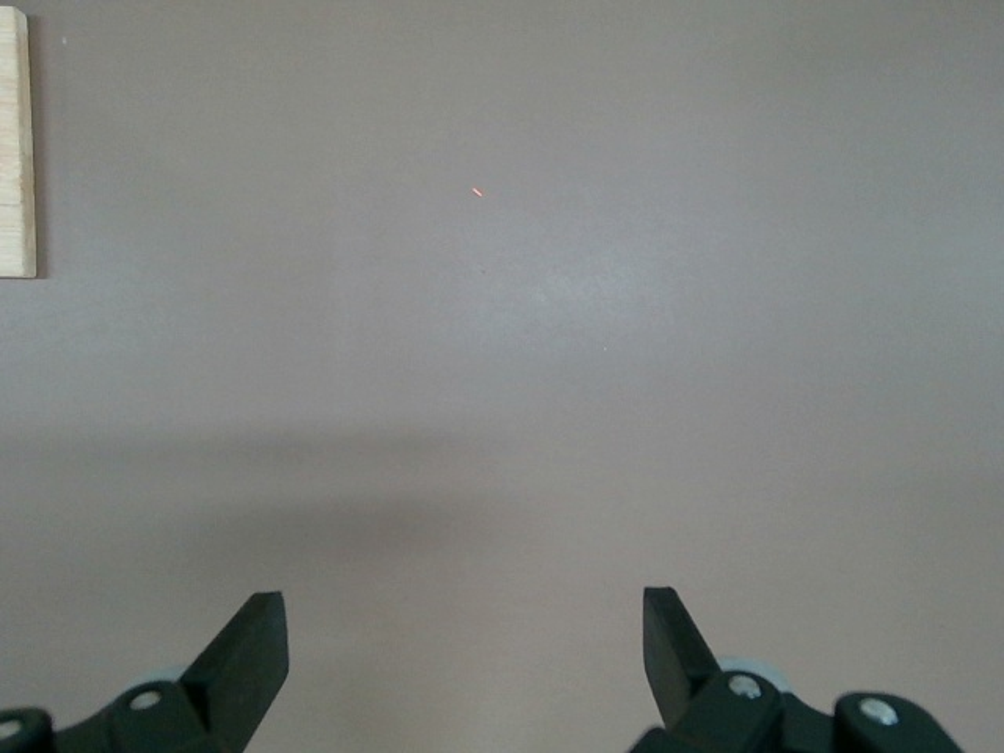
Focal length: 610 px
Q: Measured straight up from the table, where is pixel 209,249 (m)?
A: 0.000 m
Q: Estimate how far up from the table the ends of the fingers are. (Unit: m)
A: 0.428 m
